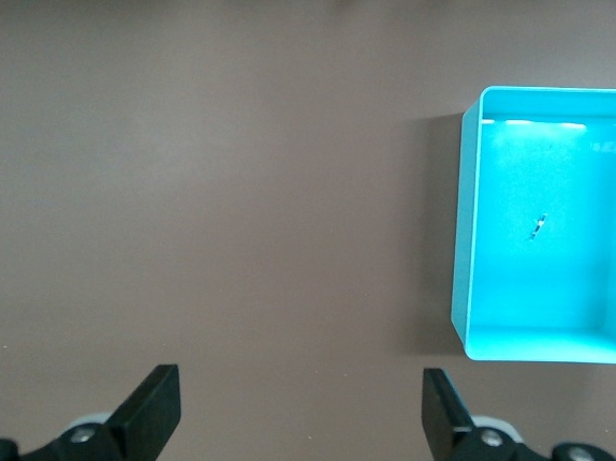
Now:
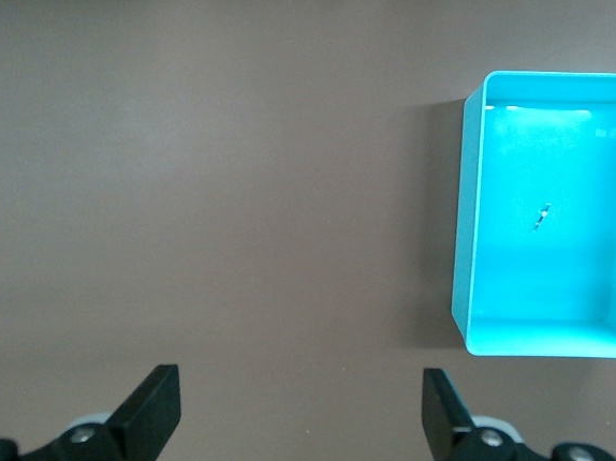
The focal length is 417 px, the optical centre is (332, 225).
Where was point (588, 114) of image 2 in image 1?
[583, 128]
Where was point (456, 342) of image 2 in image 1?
[456, 348]
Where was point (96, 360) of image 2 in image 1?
[102, 366]
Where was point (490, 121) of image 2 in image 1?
[487, 134]
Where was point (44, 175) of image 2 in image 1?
[57, 184]
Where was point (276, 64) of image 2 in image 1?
[282, 80]
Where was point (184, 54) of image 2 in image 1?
[194, 69]
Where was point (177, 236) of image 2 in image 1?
[184, 244]
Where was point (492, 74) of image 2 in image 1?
[488, 89]
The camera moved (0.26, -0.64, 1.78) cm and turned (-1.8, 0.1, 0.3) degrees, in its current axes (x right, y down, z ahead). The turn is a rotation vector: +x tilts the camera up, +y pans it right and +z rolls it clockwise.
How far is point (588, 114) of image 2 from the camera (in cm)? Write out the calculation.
Match in image 1: (583, 128)
Lens distortion: small
With the camera's turn undone = (583, 128) rotated by (1.8, -0.1, -0.3) degrees = (583, 113)
Parallax in x = 583 - 588 = -5 px, too small to triangulate
Estimated depth ≈ 54.4 cm
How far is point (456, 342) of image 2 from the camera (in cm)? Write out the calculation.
Match in image 1: (456, 348)
Lens distortion: small
With the camera's turn undone = (456, 348) rotated by (1.8, -0.1, -0.3) degrees = (455, 333)
Parallax in y = 333 - 342 = -9 px, too small to triangulate
Estimated depth ≈ 58.8 cm
